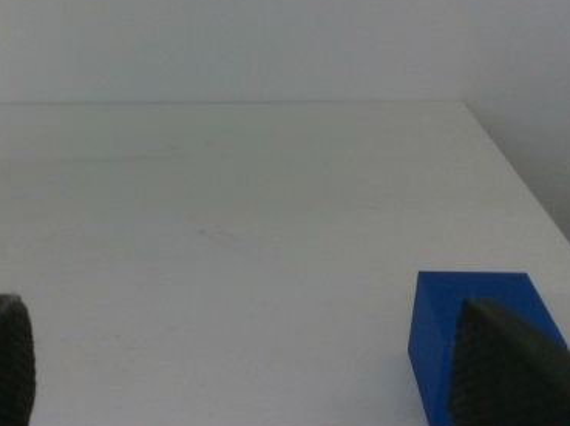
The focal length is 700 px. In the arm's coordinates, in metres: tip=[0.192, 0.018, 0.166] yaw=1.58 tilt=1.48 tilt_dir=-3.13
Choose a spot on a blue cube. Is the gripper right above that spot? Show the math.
Blue cube: pixel (447, 287)
Going straight down, the gripper lands: below the picture
Error right in the picture ≈ 0.101 m
Error up in the picture ≈ 0.167 m
Picture right, in the arm's axes = (cos(yaw), sin(yaw)) = (cos(1.58), sin(1.58)) = (-0.009, 1.000)
Picture up, in the arm's axes = (-sin(yaw), cos(yaw)) = (-1.000, -0.009)
Move = error right · picture right + error up · picture up = 0.101 · (-0.009, 1.000) + 0.167 · (-1.000, -0.009) = (-0.168, 0.099) m
Goal = tip + move = (0.192, 0.018) + (-0.168, 0.099) = (0.024, 0.117) m
Distance to move = √((-0.168)² + 0.099²) = 0.195 m
Lined up (within 0.02 m)? 0.195 ≥ 0.02, so no
